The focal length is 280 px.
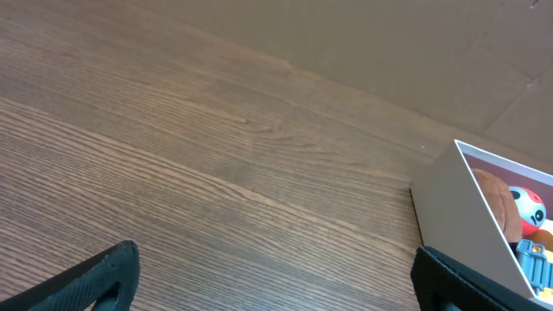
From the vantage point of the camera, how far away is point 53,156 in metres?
0.265

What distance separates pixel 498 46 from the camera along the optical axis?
0.499 metres

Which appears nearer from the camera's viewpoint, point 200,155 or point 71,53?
point 200,155

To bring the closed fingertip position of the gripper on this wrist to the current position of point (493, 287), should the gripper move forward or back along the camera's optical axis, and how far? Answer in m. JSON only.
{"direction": "back", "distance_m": 0.030}

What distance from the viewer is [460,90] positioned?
562mm

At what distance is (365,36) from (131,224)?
0.505 m

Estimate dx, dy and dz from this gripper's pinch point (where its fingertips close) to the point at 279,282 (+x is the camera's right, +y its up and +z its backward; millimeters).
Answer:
(2, -75, -147)

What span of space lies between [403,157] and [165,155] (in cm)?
35.4

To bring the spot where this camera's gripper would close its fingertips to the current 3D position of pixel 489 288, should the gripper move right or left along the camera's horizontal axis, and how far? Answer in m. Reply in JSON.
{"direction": "right", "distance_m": 0.051}

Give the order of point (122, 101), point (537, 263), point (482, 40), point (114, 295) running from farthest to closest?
point (482, 40), point (122, 101), point (537, 263), point (114, 295)

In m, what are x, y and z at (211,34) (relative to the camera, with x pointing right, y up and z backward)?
(-0.140, 0.255, -0.582)

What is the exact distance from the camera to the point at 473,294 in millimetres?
67

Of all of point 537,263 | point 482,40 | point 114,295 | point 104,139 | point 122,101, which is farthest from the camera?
point 482,40

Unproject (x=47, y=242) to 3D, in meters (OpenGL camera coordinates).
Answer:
(-0.176, -0.065, -0.211)

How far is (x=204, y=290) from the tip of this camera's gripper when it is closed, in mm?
154

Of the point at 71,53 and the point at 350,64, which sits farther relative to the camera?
the point at 350,64

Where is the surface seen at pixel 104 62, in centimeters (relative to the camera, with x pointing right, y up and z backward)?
(-25.0, 13.5, -40.0)

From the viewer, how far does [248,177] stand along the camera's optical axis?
321mm

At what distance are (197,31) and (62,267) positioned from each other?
19.71 inches

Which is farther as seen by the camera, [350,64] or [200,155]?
[350,64]

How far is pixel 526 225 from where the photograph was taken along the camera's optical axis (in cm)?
30.5

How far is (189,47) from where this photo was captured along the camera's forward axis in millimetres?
512

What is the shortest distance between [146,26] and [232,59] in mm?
174

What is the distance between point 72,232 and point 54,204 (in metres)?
0.034

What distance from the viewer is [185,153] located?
12.58 inches

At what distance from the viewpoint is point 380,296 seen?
0.260m

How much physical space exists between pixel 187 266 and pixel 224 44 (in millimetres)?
463
